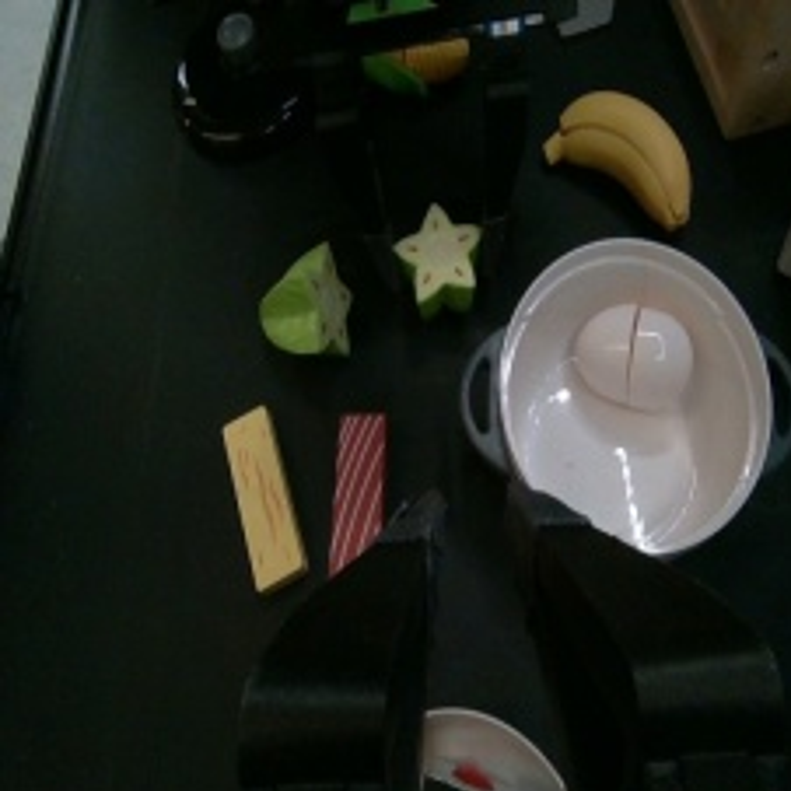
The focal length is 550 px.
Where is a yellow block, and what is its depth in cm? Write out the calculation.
Pixel: (271, 533)
Opposite edges: (239, 505), (287, 493)
Apparent span = √((287 − 239)² + (505 − 493)²) = 49 px
Actual span ≈ 2.5 cm
Distance = focal length × actual span / apparent span = 550 × 2.5 / 49 = 28.1 cm
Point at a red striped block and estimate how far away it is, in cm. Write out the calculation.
Pixel: (362, 435)
Opposite edges: (337, 492), (383, 495)
Apparent span = √((383 − 337)² + (495 − 492)²) = 46 px
Actual span ≈ 2.3 cm
Distance = focal length × actual span / apparent span = 550 × 2.3 / 46 = 27.5 cm
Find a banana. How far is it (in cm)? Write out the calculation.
Pixel: (624, 138)
Opposite edges: (564, 115), (690, 185)
Apparent span = √((690 − 564)² + (185 − 115)²) = 144 px
Actual span ≈ 7.7 cm
Distance = focal length × actual span / apparent span = 550 × 7.7 / 144 = 29.4 cm
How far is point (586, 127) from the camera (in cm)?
31.5
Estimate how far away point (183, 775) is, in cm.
24.9
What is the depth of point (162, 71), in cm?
39.6
